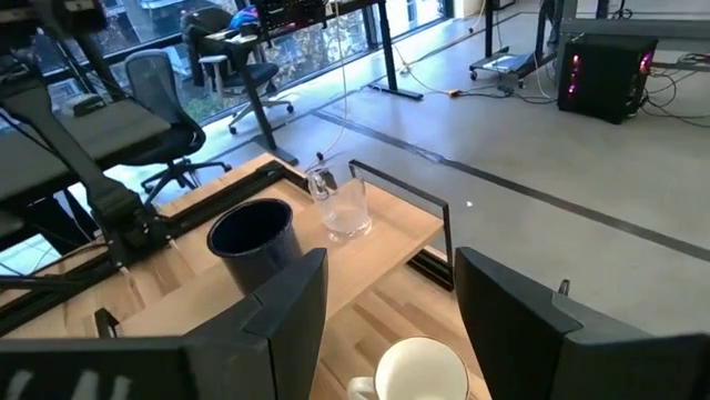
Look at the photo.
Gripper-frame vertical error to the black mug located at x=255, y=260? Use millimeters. Down by 140 mm.
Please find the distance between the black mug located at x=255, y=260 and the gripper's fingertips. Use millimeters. Around 308 mm.
